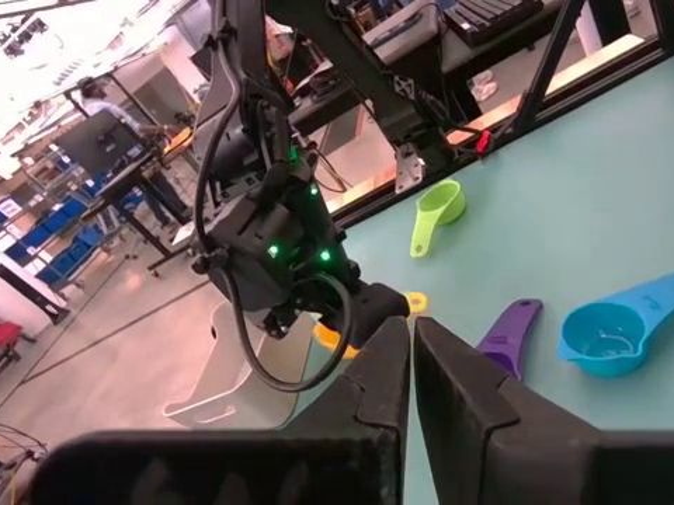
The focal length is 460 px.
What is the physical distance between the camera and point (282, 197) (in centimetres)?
37.3

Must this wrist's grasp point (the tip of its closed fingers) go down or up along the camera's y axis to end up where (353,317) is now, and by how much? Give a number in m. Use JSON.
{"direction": "down", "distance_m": 0.034}

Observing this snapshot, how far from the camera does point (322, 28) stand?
1.817 feet

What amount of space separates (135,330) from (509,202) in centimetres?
430.5

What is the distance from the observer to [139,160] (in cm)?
489.7

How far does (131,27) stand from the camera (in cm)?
512.8

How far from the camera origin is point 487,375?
0.237ft

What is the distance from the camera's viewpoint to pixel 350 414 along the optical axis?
6.1cm

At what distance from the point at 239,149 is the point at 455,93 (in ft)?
2.832

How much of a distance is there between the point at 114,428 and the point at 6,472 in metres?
1.095

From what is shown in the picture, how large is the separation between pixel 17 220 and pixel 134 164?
1699 millimetres

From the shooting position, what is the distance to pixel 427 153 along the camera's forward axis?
0.721m

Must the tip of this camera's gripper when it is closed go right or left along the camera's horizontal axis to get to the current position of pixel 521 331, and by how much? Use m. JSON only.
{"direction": "right", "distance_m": 0.144}

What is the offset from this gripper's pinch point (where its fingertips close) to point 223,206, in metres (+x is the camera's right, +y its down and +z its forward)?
(-0.102, -0.054, 0.241)

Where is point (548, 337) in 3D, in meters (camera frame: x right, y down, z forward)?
(0.185, 0.075, 0.385)

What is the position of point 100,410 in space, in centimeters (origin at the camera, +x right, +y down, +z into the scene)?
(-172.8, 115.9, 342.9)

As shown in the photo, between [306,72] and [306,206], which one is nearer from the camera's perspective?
[306,206]

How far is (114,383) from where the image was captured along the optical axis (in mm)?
3650

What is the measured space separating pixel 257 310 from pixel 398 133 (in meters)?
0.404

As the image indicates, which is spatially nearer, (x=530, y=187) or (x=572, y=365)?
(x=572, y=365)

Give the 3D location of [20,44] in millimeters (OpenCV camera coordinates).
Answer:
(-3238, -2139, 4888)

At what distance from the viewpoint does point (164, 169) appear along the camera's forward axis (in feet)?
17.026

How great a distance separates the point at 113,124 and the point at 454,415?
17.968 feet

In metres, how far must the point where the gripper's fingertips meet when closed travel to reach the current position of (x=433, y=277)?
0.456

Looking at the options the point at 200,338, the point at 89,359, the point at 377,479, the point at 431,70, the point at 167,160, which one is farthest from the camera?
the point at 167,160

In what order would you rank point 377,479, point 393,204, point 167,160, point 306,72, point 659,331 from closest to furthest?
1. point 377,479
2. point 659,331
3. point 393,204
4. point 306,72
5. point 167,160
